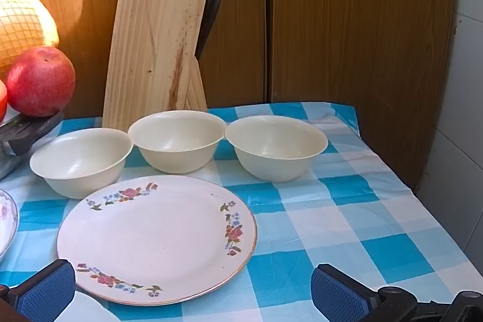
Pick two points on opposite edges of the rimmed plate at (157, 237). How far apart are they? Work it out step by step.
Actual size: about 17.0 cm
Edges: (57, 254), (256, 227)
Size in pixels = sqrt((256 - 57)^2 + (254 - 227)^2) = 201 px
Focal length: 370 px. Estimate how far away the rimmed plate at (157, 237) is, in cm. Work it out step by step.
Depth = focal length * actual size / size in pixels = 370 * 17.0 / 201 = 31.3 cm
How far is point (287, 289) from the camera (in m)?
0.27
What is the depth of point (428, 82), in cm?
57.3
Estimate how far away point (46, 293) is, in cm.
10.4
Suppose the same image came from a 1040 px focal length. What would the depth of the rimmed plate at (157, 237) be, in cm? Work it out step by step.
Depth = focal length * actual size / size in pixels = 1040 * 17.0 / 201 = 88.0 cm
